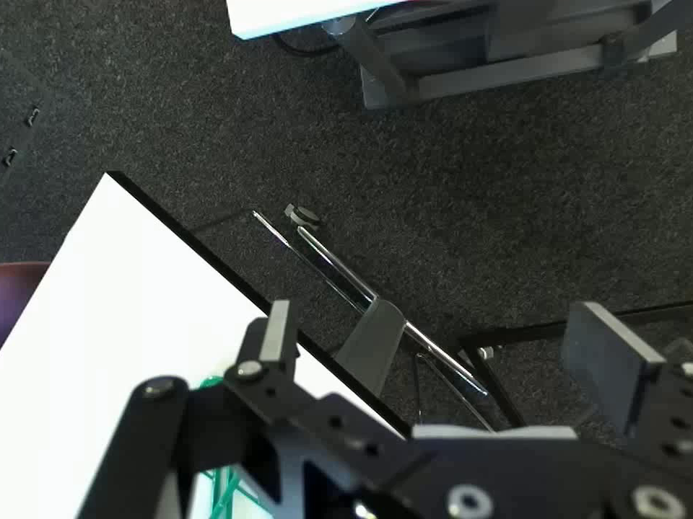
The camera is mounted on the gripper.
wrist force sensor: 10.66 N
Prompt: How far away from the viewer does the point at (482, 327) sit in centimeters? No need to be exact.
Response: about 126 centimetres

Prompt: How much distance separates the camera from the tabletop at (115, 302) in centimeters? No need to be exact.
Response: about 55 centimetres

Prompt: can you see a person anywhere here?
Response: no, there's nobody in view.

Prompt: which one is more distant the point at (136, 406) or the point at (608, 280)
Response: the point at (608, 280)

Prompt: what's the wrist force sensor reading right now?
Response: the wrist force sensor reads 10.66 N.

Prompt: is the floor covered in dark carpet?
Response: yes, the floor looks like dark speckled carpet.

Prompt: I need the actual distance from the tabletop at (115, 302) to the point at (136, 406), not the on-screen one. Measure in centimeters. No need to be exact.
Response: about 49 centimetres

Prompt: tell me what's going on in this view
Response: the camera looks down past a white tabletop with a black edge toward a dark carpeted floor. below it there are metal legs and bars, and part of another white surface shows at the top. black gripper parts fill the bottom of the frame, with something green and thin on the table behind them.

